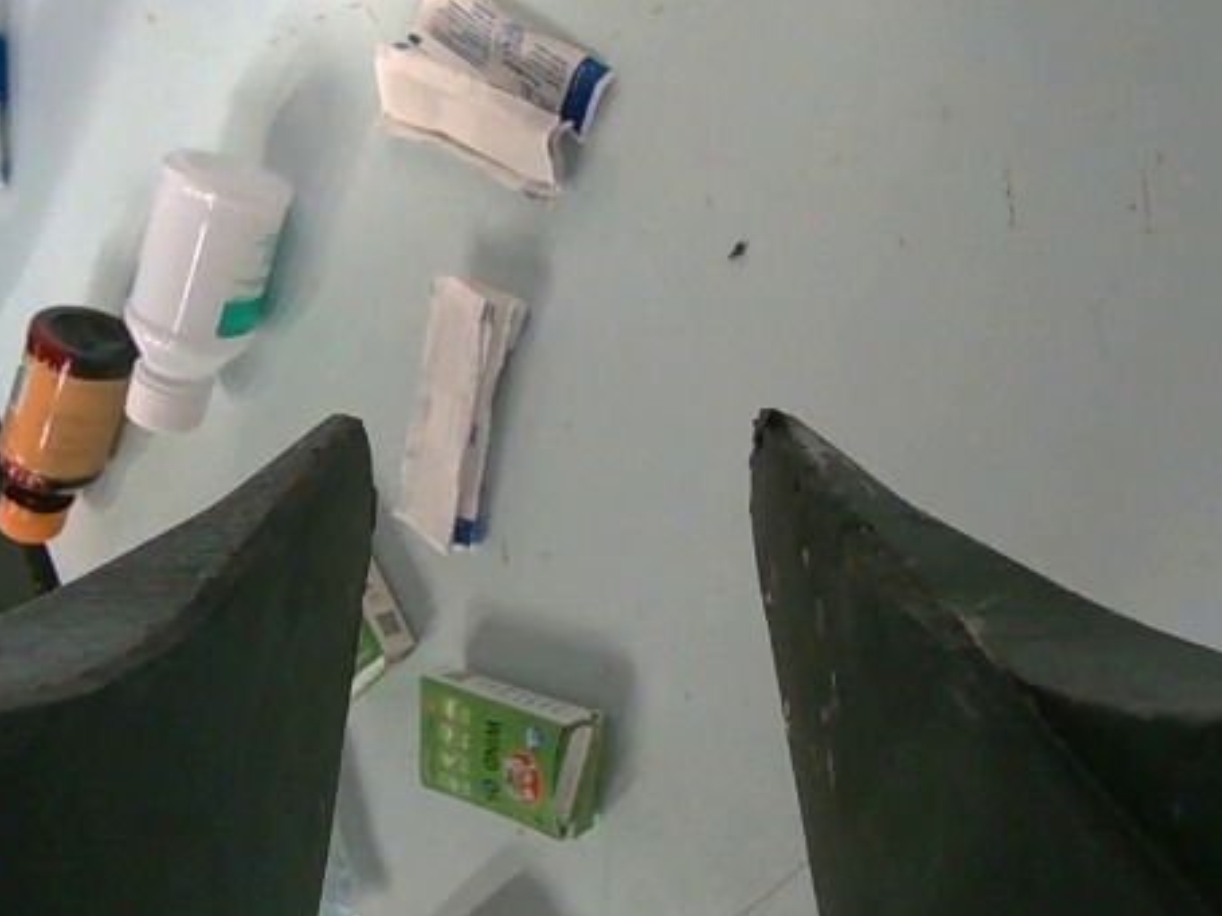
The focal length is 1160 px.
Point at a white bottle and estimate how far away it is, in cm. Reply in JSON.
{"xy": [218, 205], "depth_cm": 39.2}
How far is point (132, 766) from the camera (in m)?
0.065
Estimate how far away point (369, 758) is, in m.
0.396
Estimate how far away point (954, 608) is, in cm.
8.4
